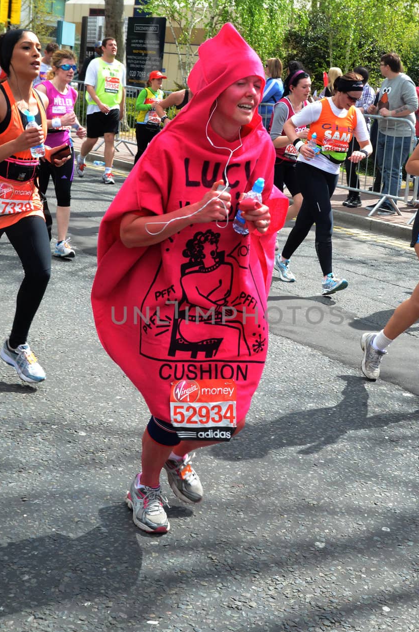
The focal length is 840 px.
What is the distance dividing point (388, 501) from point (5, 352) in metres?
2.46

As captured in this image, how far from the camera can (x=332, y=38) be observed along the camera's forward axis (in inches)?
1126

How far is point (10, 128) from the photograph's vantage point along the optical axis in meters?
4.68

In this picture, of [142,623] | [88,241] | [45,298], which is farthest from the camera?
[88,241]

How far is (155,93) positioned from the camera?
1321 centimetres

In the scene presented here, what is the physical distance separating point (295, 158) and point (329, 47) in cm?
2139

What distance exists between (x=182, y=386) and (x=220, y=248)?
1.74 ft

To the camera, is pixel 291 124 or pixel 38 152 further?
pixel 291 124

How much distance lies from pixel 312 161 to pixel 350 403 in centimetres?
305

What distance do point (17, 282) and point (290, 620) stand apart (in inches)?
197

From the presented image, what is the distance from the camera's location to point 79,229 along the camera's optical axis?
32.3 feet

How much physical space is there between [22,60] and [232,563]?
9.80 ft

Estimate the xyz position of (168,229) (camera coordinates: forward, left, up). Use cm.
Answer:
(291, 14, 30)

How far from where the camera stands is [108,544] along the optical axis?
3.31 meters

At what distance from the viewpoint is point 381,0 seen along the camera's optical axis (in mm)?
30961

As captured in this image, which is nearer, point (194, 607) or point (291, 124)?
point (194, 607)

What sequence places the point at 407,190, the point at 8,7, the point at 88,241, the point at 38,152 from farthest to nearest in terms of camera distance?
the point at 8,7, the point at 407,190, the point at 88,241, the point at 38,152

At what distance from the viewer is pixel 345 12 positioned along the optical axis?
1181 inches

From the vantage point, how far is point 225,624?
285 cm

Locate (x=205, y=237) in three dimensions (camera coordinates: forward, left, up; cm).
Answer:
(309, 1, 29)

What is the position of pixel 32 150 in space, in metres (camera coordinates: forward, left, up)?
(4.81, 1.02, 0.95)

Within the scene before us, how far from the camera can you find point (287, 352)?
611 centimetres

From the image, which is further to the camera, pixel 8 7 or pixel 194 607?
pixel 8 7
